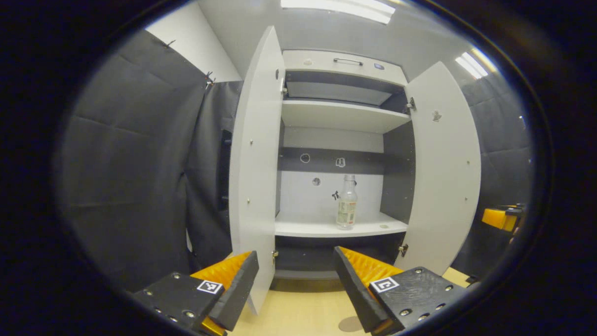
Operator: What's the camera's distance to the bottle at <346, 202>?
(A) 95.5 centimeters
(B) 49.7 centimeters
Robot: B
Operator: What depth does the camera see the open cabinet at <338, 114> at?
(A) 109.0 centimeters
(B) 56.2 centimeters
Robot: B
Operator: Estimate the true distance between the bottle at <346, 202> and the open cabinet at <338, 114>.
(A) 36.8 centimeters
(B) 76.6 centimeters
Robot: A
Operator: how far is it pixel <389, 273> to pixel <411, 173>
(A) 14.5 centimeters
(B) 22.5 centimeters
(C) 35.0 centimeters
(D) 54.5 centimeters
Robot: D
Operator: Would you say pixel <218, 60> is behind pixel <411, 173>, depth-wise, from the camera's view?
(A) Yes
(B) No
Robot: A
Operator: What's the distance to pixel <389, 273> from the camera position?
(A) 4.4 centimeters
(B) 1.4 centimeters
(C) 8.0 centimeters
(D) 2.5 centimeters
Robot: C
Operator: What's the range from the camera to pixel <329, 118>?
(A) 61.7 centimeters
(B) 30.0 centimeters
Robot: A
